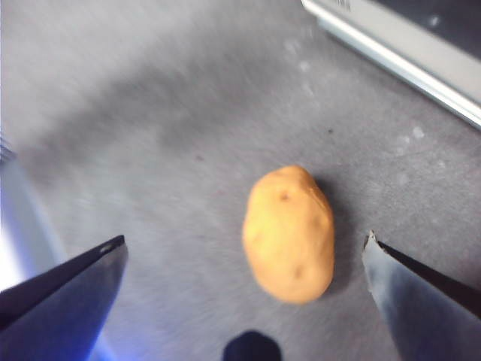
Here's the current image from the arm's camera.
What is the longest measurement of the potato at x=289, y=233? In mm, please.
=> about 92mm
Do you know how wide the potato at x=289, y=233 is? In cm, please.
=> about 6.2cm
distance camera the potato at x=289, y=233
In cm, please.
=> about 21.2cm
